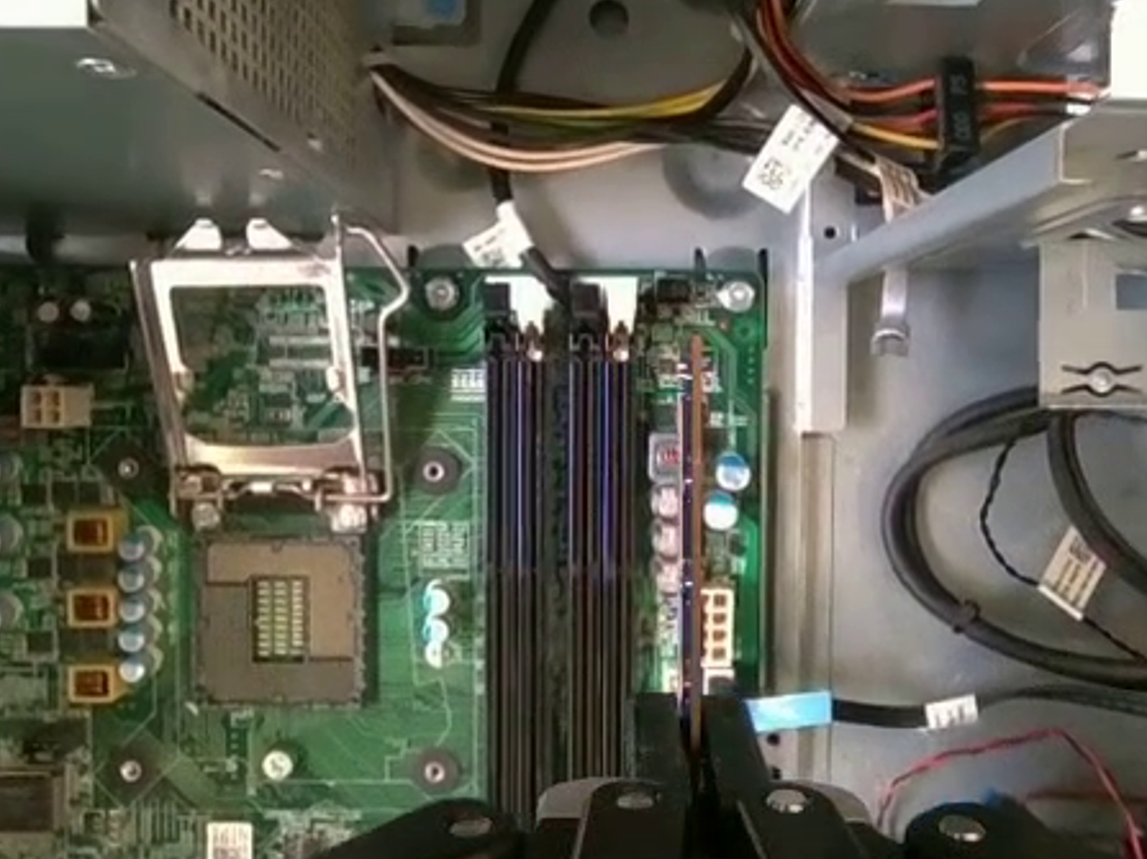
need width of the open processor socket
Report lengths in inches. Digits only. 1.6
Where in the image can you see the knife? not in the image
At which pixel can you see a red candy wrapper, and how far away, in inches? not visible
